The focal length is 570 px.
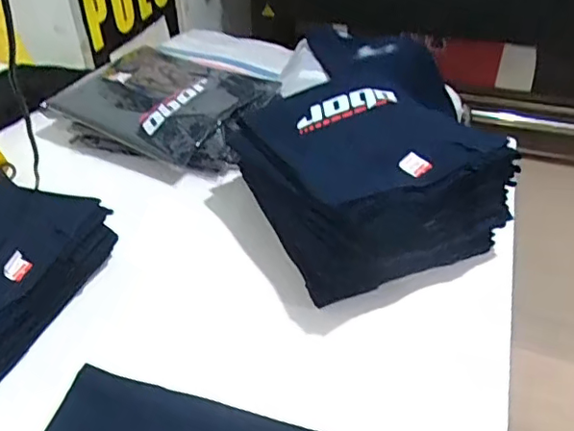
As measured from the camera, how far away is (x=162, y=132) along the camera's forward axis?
1017mm

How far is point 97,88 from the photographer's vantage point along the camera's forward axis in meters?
1.11

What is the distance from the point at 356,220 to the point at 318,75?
510mm

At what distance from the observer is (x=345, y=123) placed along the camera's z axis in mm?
845

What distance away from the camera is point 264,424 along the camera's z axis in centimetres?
62.6

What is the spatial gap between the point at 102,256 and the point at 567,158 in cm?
200.7

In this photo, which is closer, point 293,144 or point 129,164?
point 293,144

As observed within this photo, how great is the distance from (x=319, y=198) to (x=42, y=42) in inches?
54.18

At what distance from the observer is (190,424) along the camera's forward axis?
0.61 metres

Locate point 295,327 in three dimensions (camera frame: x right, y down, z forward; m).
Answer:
(0.012, 0.149, 0.756)

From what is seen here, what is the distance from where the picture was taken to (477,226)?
81.1cm

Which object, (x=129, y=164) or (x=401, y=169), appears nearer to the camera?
(x=401, y=169)

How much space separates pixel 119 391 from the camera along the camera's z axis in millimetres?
655

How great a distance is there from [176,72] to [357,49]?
0.41 meters

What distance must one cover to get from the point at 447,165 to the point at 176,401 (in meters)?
0.46

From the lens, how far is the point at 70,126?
1.08m

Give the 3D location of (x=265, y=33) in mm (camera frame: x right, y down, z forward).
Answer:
(-102, -876, 2733)

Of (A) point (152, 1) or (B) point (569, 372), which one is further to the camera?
(A) point (152, 1)

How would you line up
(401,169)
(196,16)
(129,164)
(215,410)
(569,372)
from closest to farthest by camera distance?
1. (215,410)
2. (401,169)
3. (129,164)
4. (569,372)
5. (196,16)

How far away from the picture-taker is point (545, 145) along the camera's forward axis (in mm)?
2222

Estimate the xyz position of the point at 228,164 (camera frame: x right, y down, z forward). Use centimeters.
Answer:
(-10.3, -8.8, 99.5)

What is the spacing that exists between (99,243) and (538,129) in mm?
1856

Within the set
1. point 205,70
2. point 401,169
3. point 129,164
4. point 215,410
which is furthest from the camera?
point 205,70
